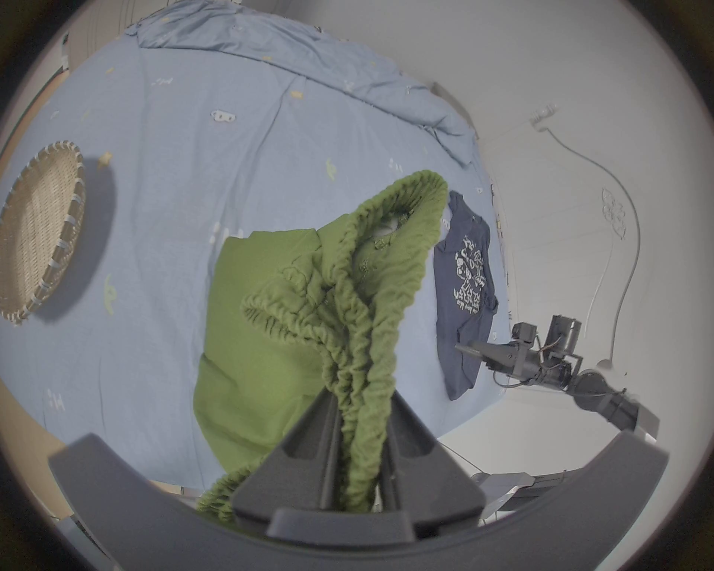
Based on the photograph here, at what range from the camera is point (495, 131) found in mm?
831

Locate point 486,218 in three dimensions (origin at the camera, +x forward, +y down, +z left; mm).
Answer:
(706, -290, -556)

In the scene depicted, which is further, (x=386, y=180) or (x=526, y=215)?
(x=526, y=215)

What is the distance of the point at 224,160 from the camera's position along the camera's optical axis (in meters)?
0.241

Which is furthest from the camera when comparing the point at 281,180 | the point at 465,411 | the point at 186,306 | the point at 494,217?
the point at 494,217

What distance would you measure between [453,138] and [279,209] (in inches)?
30.65

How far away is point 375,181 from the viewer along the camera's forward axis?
39.9 centimetres

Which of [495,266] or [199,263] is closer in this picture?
[199,263]

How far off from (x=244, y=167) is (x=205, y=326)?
0.837ft

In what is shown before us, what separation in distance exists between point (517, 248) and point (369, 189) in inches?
30.75

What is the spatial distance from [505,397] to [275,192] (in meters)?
1.062

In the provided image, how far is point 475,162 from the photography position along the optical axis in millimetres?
758

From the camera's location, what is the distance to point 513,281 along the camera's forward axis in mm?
715

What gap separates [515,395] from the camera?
59.4 cm

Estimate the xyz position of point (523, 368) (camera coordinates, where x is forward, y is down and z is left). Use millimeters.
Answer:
(209, 119, -238)

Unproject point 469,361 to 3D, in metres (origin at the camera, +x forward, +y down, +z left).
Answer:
(0.476, 0.214, -0.316)

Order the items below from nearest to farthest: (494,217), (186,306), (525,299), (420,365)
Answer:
(186,306) → (420,365) → (525,299) → (494,217)

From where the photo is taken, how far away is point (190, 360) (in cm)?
19.4

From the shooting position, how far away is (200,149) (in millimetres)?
219

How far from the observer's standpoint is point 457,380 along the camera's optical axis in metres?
0.428

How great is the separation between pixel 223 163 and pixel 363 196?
0.269 metres

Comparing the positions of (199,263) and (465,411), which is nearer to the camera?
(199,263)

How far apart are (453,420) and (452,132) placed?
1021 millimetres
